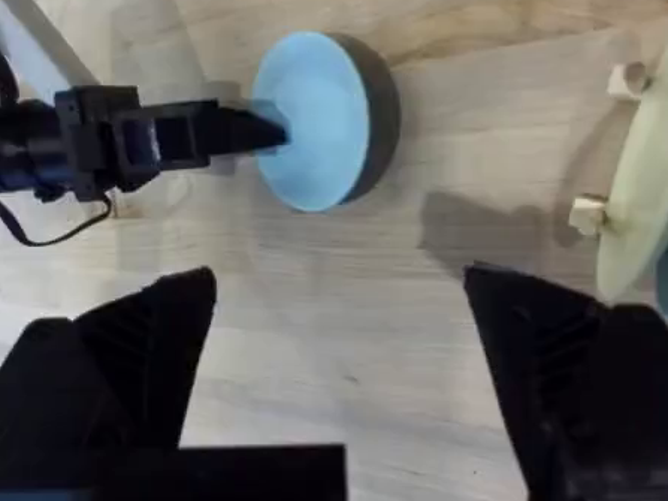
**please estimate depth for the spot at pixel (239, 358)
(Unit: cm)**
44.5 centimetres

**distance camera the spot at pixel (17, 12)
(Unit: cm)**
31.7 centimetres

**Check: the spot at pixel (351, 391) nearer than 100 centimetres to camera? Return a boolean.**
true

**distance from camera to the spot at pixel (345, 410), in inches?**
15.8 inches

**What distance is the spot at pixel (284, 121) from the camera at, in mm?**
368 millimetres

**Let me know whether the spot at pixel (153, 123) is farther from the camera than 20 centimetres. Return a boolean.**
true

